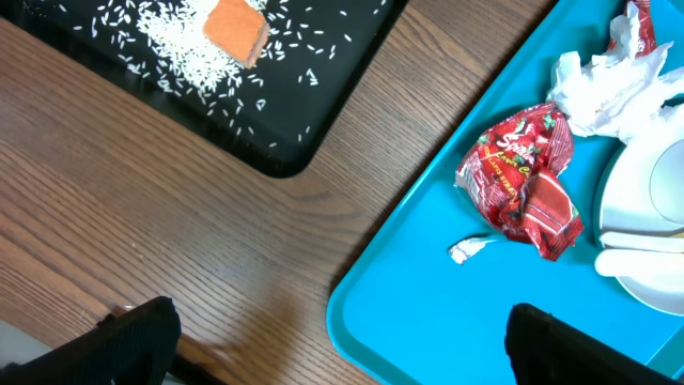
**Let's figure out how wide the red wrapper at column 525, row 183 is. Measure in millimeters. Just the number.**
111

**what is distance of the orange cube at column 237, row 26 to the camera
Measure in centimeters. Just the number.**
25.1

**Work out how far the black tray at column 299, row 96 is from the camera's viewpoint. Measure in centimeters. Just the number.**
28.2

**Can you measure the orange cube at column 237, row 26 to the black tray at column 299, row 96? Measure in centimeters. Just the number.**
6.7

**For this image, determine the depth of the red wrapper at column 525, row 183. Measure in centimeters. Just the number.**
27.5

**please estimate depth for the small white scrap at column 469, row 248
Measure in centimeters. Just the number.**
30.2

